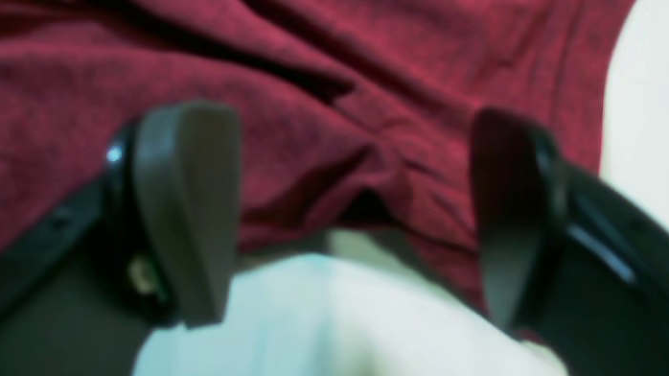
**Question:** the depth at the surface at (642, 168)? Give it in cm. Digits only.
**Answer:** 16.6

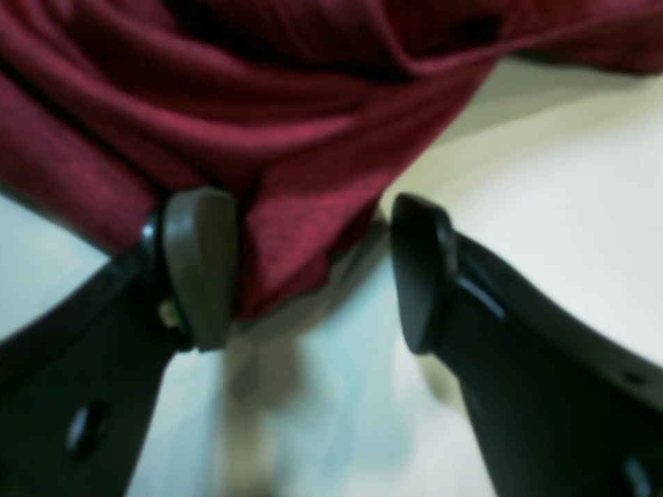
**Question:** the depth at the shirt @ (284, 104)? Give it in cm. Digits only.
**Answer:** 12.5

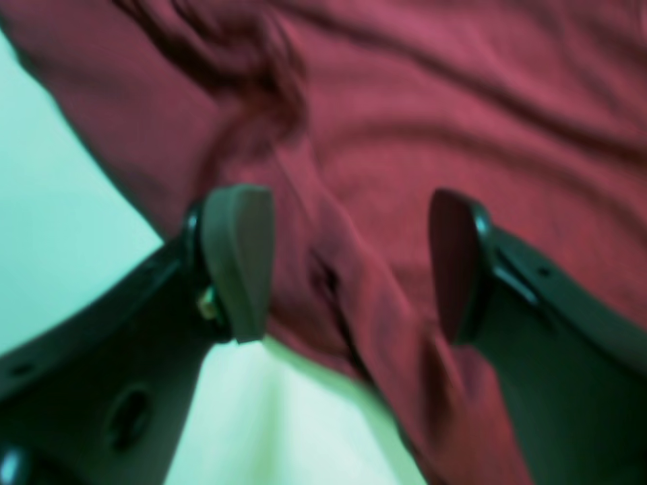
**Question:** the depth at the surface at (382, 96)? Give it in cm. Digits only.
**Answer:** 18.8

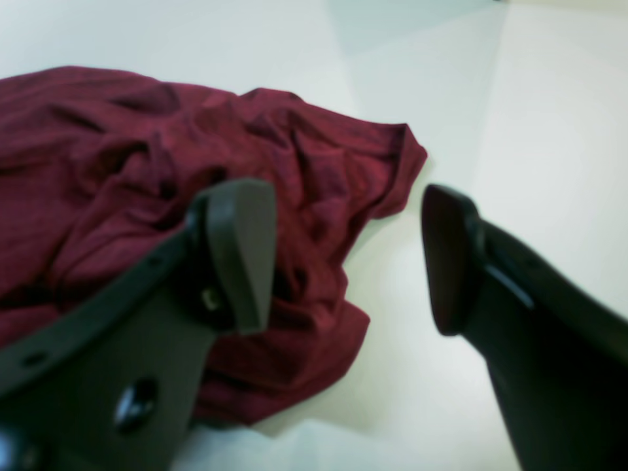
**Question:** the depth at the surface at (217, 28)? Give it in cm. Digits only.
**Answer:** 28.9

